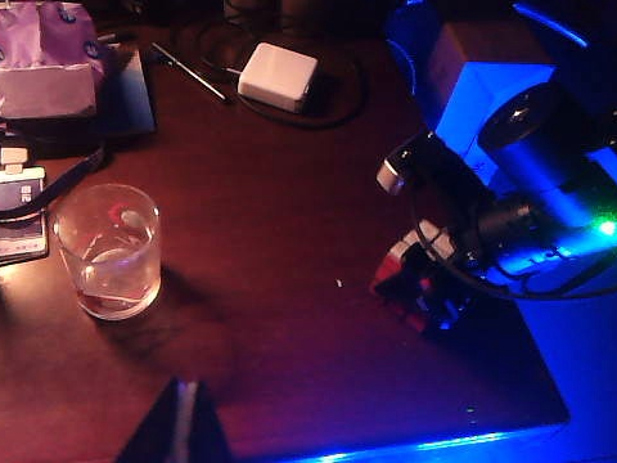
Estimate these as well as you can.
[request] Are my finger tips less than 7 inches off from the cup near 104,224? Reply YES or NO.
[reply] NO.
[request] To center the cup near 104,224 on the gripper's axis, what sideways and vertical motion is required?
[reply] Left 4.5 inches / down 8.6 inches.
